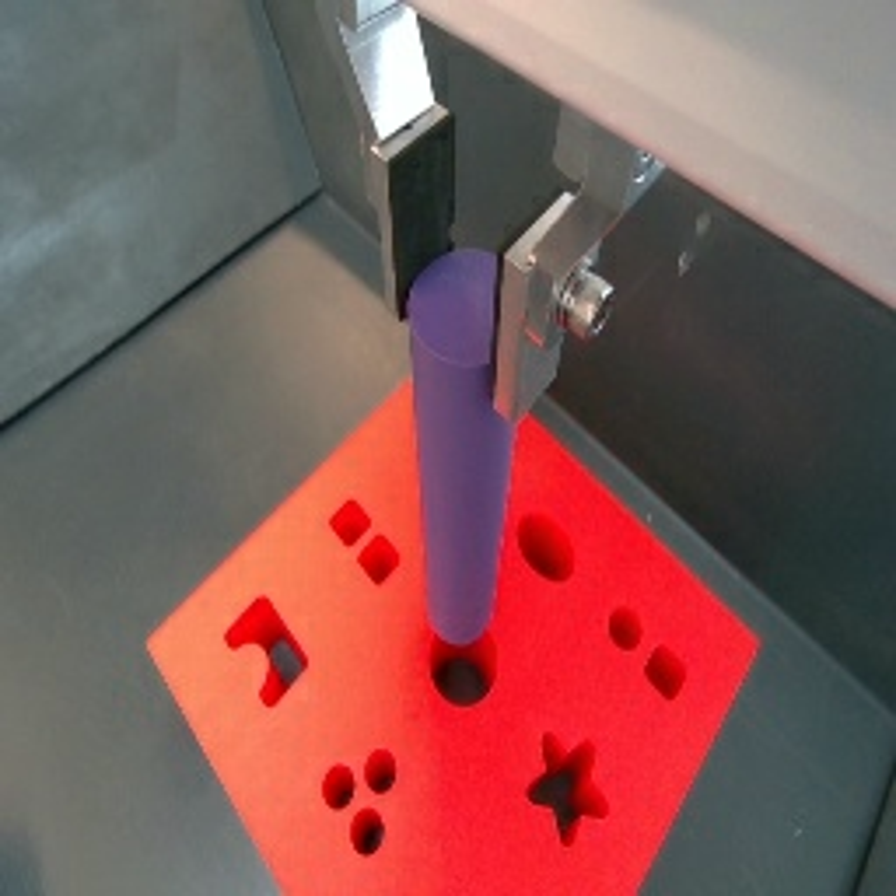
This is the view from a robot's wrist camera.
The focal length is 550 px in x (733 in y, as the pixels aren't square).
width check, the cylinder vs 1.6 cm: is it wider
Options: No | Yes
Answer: Yes
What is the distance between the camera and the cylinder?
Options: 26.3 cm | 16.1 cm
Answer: 16.1 cm
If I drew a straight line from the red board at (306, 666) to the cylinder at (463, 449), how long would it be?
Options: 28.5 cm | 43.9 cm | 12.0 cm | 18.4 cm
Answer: 18.4 cm
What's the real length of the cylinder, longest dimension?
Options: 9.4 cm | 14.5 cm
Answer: 14.5 cm
